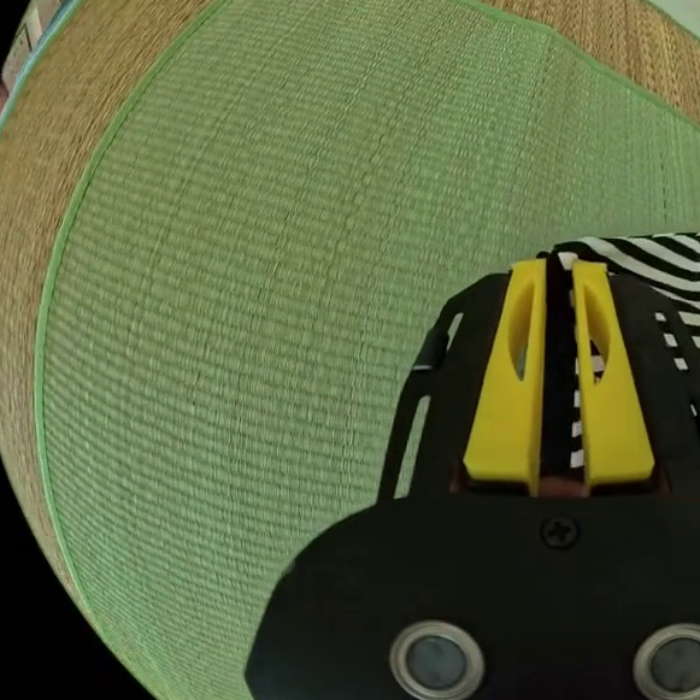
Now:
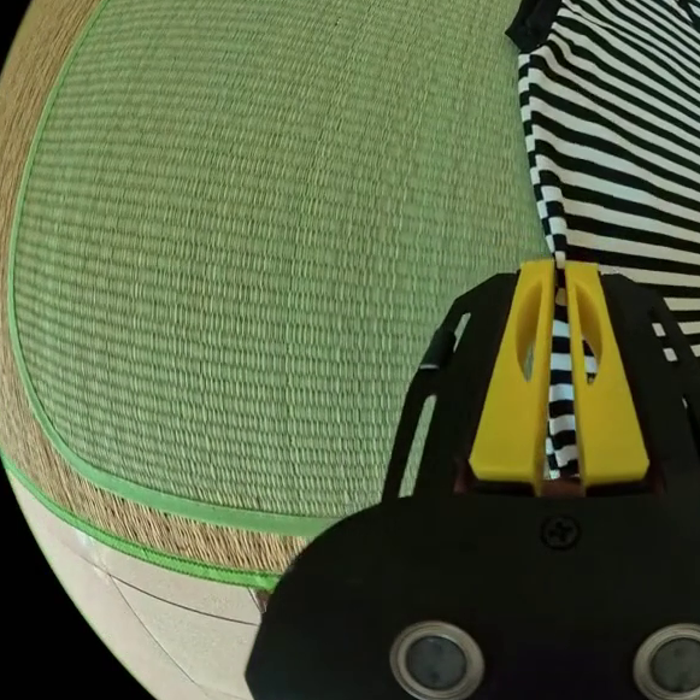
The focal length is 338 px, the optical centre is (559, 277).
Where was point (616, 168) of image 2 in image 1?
hidden
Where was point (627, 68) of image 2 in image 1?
hidden
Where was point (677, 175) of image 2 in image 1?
hidden
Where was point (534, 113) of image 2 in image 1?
hidden
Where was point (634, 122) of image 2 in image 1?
hidden
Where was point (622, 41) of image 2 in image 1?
hidden
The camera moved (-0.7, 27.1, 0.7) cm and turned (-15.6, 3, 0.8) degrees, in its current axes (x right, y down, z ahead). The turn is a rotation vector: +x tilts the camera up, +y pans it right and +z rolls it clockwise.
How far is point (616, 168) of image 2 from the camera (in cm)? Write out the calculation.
In image 1: hidden, so can't triangulate
Depth: about 27.6 cm
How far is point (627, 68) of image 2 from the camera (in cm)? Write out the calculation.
In image 1: hidden, so can't triangulate
Depth: about 28.3 cm
